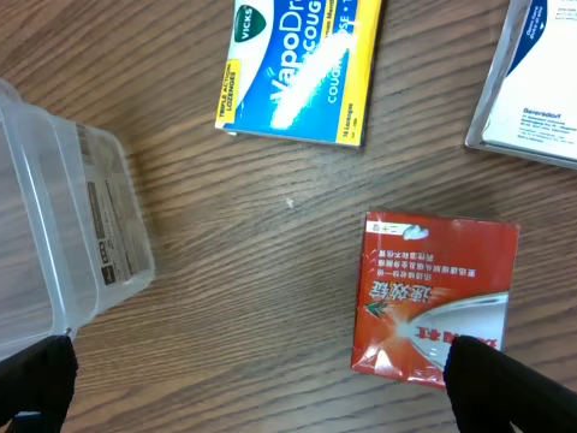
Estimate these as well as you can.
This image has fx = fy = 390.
**Question:** Ignoring left-right and up-down, how far ahead of the fingers along the gripper's axis is the box at x=439, y=260 (millimetres)? Tell me briefly.
**Answer:** 95 mm ahead.

**Question:** How far do I need to slide sideways to line up with the box at x=439, y=260 (millimetres)? Tell me briefly.
**Answer:** For the box at x=439, y=260: 91 mm right.

